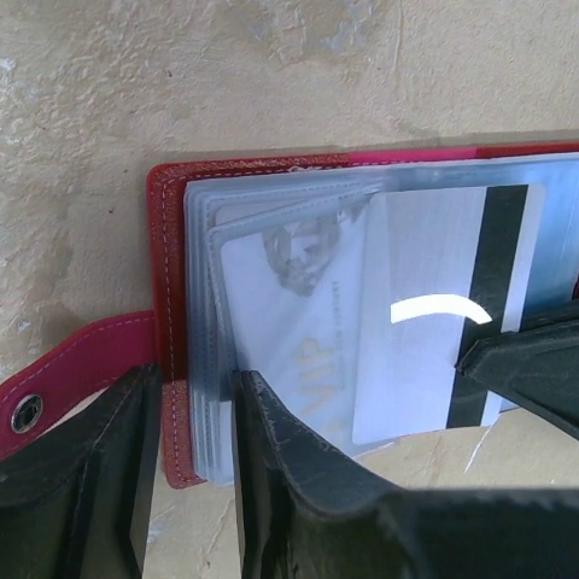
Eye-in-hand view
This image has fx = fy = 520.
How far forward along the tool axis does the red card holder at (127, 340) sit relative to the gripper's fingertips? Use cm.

0.7 cm

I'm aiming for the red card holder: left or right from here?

left

